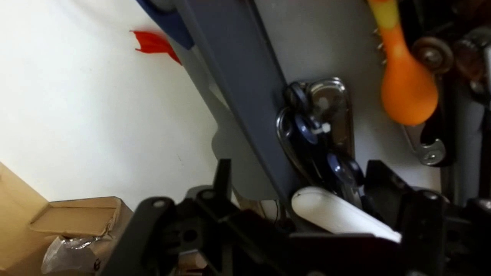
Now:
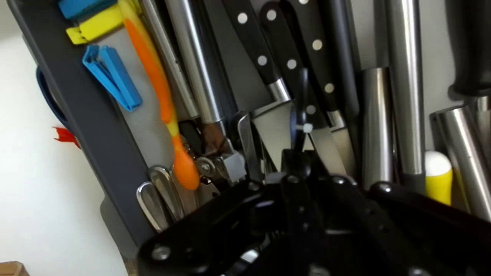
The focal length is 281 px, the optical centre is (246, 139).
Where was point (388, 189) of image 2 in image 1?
on the gripper
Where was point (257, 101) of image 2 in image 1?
out of view
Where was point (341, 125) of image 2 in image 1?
out of view
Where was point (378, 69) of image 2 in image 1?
out of view
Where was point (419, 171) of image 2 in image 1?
out of view
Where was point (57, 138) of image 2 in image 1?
[139, 49]
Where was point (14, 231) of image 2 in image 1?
[106, 168]
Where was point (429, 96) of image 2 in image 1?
out of view
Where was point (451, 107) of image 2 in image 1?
out of view
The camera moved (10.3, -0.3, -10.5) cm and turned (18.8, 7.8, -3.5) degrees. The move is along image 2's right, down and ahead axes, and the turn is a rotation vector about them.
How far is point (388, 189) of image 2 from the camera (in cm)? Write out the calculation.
In image 1: it moves with the camera, so can't triangulate
Estimated depth ≈ 11.8 cm
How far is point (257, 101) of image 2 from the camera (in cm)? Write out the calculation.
In image 1: out of view, so can't triangulate
Estimated depth ≈ 23.9 cm
